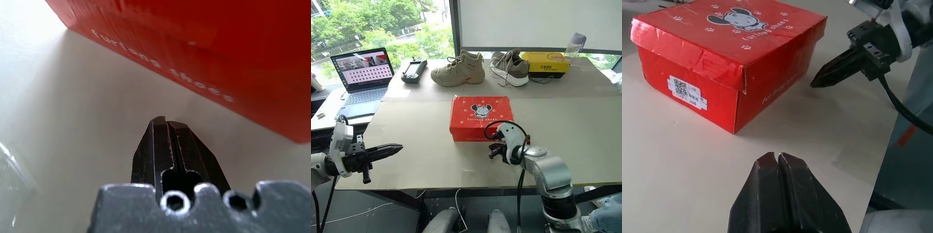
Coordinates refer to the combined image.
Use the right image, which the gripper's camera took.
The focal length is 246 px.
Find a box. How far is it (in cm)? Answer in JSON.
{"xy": [726, 49], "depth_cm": 22.9}
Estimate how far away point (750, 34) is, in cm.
26.1
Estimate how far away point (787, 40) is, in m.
0.26
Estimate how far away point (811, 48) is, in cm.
33.3
